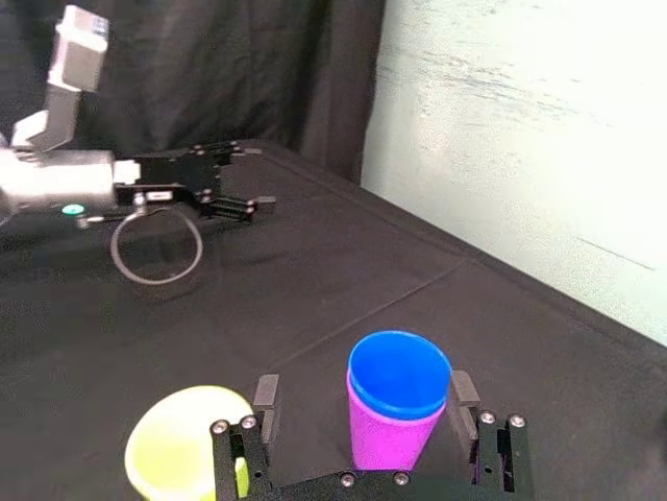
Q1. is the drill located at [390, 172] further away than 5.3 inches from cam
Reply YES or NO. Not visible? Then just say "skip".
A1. skip

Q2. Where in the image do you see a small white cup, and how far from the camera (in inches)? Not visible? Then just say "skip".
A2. skip

Q3. How far is the yellow-green cup located at [186, 449] from pixel [212, 271]? Not visible? Then just say "skip".
A3. Just about 10.5 inches.

Q4. Identify whichever of the blue cup located at [398, 373] and pixel [466, 148] lies farther from the camera. Not visible? Then just say "skip".
A4. It would be pixel [466, 148].

